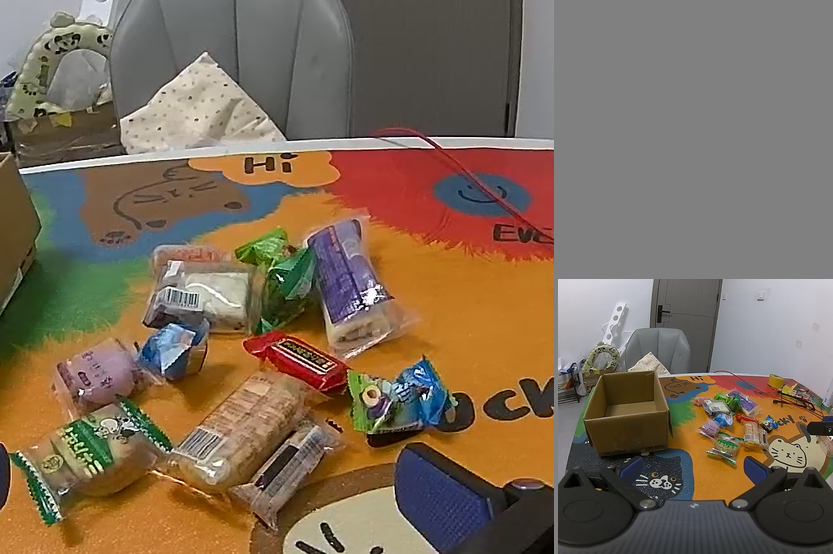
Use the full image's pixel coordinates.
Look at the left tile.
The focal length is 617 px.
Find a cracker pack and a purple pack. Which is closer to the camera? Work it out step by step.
Cracker pack: pixel (244, 423), depth: about 32.3 cm
Purple pack: pixel (97, 374), depth: about 37.4 cm
Compare the depths: 32.3 < 37.4
Closer to the camera: cracker pack
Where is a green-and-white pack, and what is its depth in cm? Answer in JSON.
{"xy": [93, 448], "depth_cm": 32.5}
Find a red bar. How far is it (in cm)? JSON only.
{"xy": [298, 362], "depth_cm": 36.5}
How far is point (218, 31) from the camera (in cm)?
112.5
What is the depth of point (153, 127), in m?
1.129
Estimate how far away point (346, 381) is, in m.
0.346
